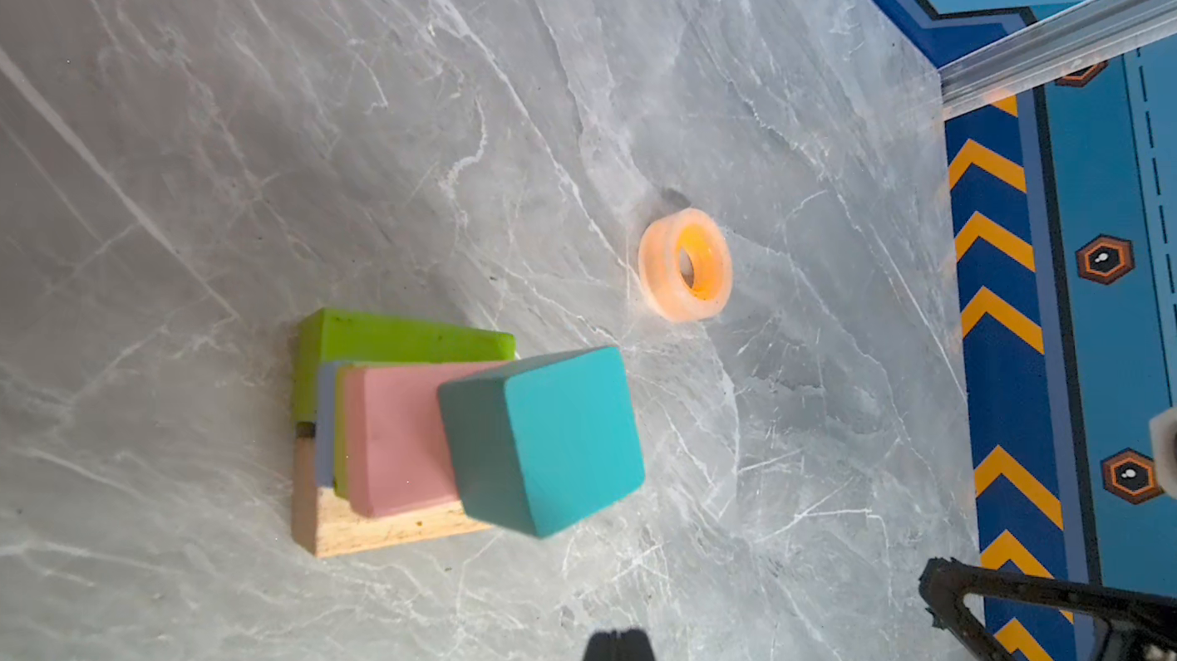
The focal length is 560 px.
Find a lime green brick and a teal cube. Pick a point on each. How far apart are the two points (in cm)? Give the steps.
Lime green brick: at (337, 335), depth ≈ 15.5 cm
Teal cube: at (542, 431), depth ≈ 10.6 cm
Difference across the image ≈ 6.6 cm
Depth difference = 15.5 - 10.6 = 4.9 cm
Distance = √(difference across the image² + depth difference²) = √(6.6² + 4.9²) = 8.2 cm
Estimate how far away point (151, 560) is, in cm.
14.8
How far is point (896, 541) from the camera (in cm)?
42.7
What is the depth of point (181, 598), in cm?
15.1
